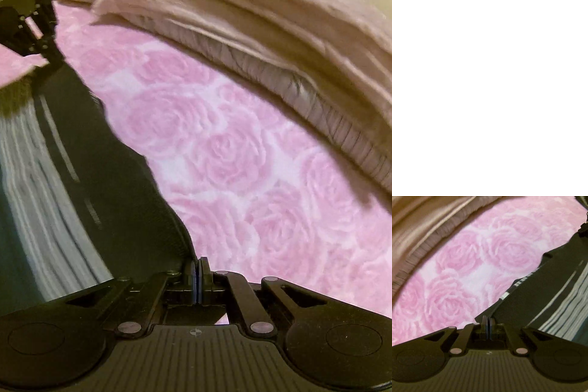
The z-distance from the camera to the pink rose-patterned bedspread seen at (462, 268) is nine inches.
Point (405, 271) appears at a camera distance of eight inches.
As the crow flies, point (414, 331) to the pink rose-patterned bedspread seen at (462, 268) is seven inches.
